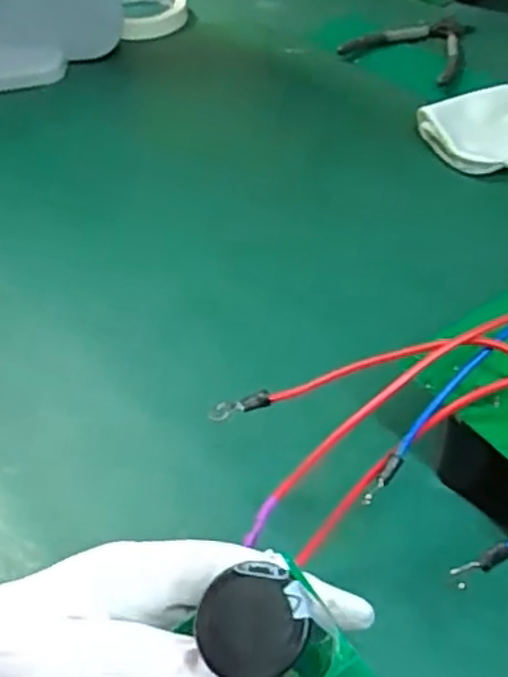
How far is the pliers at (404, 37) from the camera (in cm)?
70.6
